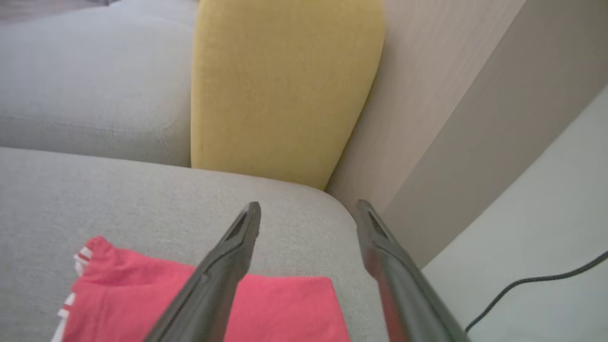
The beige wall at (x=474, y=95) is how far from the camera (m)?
0.284
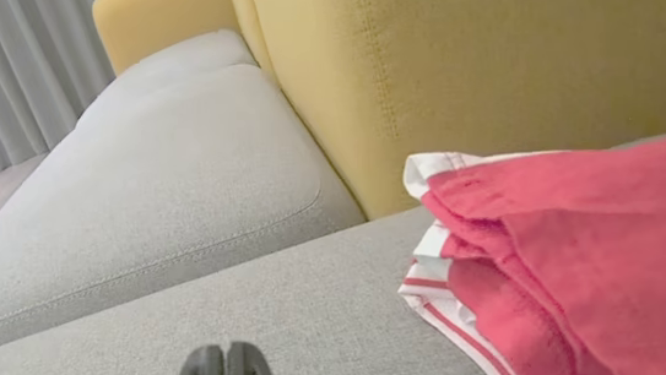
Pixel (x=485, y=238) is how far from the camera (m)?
0.201
